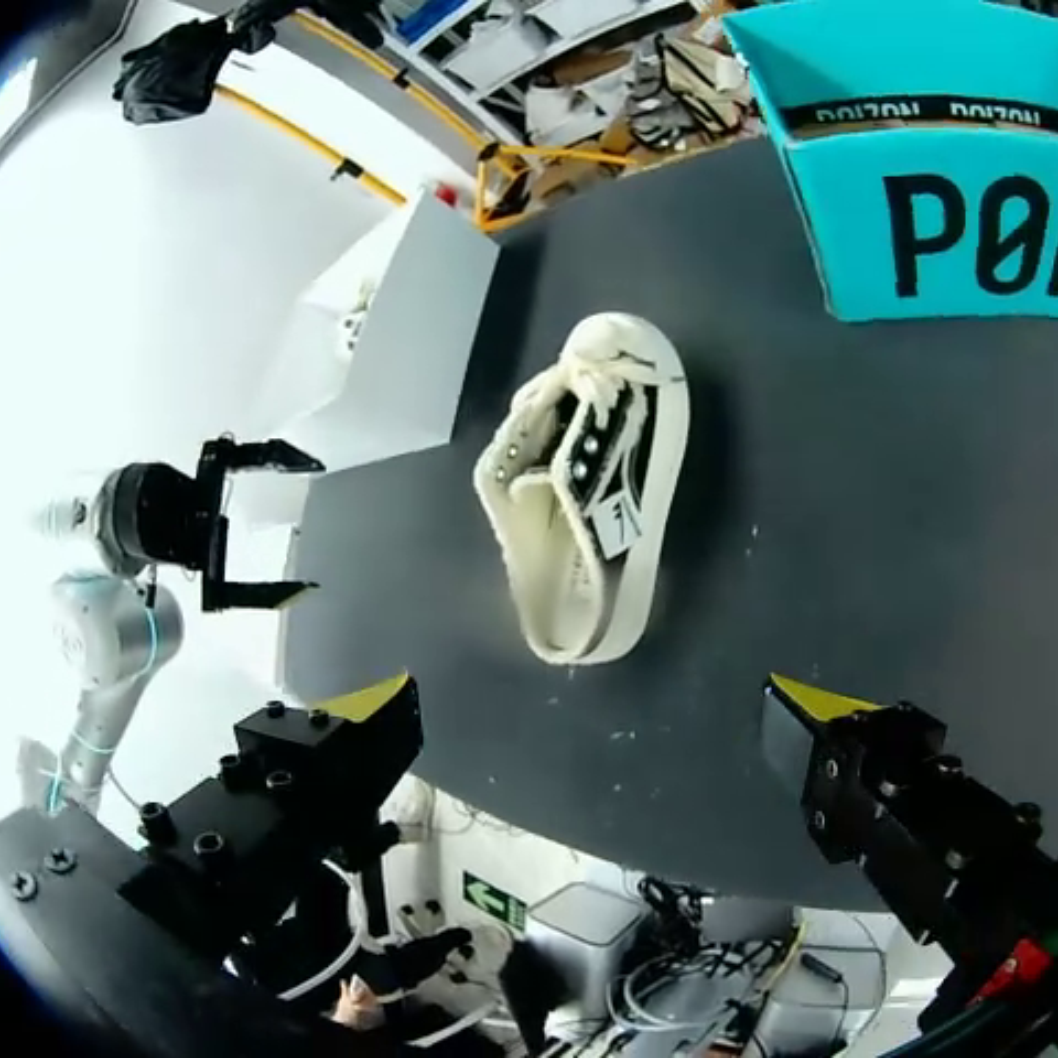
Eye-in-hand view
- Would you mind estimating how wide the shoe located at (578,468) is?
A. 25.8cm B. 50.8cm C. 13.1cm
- C
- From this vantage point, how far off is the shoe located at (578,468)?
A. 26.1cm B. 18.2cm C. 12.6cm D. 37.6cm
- A
